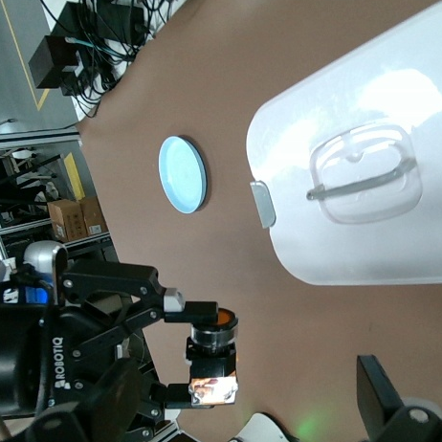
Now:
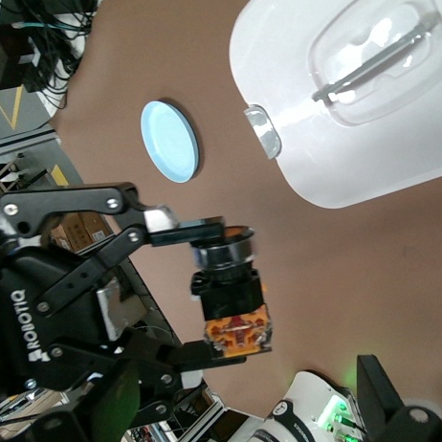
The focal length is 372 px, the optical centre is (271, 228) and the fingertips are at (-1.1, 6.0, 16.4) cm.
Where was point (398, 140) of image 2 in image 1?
[372, 245]
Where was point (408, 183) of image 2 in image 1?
[378, 282]
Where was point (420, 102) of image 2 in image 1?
[393, 222]
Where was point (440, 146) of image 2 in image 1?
[405, 261]
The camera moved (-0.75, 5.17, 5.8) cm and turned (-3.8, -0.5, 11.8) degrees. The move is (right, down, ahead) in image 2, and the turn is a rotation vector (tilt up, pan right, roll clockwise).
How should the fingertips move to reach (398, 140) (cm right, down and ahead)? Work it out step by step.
Same point in image 1: (372, 245)
Lens distortion: small
Corrected for the turn = (372, 245) rotated by (3.8, 0.5, -11.8) degrees = (374, 199)
Parallax in y = 199 − 140 = 59 px
Pixels from centre = 199 − 228 = -29 px
Depth = (focal length × move down − pixels from centre × move ahead) ÷ parallax = (372 × 5.17 − (-29) × 5.8) ÷ 59 = (1923.24 − (-168.2)) ÷ 59 = 2091.44 ÷ 59 = 35.4 cm
Right of the camera = (x − centre x) × depth ÷ focal length = (398 − 271) × 35.4 ÷ 372 = 12.1 cm
Down from the camera = (y − centre y) × depth ÷ focal length = (140 − 228) × 35.4 ÷ 372 = -8.4 cm
Offset = (right, down, depth) − fingertips = (12.1, -8.4, 35.4) − (-1.1, 6.0, 16.4) = (13.2, -14.4, 19.0) cm
If I closed now, would that point be between the fingertips? no
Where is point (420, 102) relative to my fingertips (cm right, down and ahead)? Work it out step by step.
Same point in image 1: (393, 222)
Lens distortion: small
Corrected for the turn = (393, 222) rotated by (3.8, 0.5, -11.8) degrees = (391, 172)
Parallax in y = 172 − 102 = 70 px
Pixels from centre = 172 − 228 = -56 px
Depth = (focal length × move down − pixels from centre × move ahead) ÷ parallax = (372 × 5.17 − (-56) × 5.8) ÷ 70 = (1923.24 − (-324.8)) ÷ 70 = 2248.04 ÷ 70 = 32.1 cm
Right of the camera = (x − centre x) × depth ÷ focal length = (420 − 271) × 32.1 ÷ 372 = 12.9 cm
Down from the camera = (y − centre y) × depth ÷ focal length = (102 − 228) × 32.1 ÷ 372 = -10.9 cm
Offset = (right, down, depth) − fingertips = (12.9, -10.9, 32.1) − (-1.1, 6.0, 16.4) = (14.0, -16.9, 15.7) cm
If I closed now, would that point be between the fingertips? no
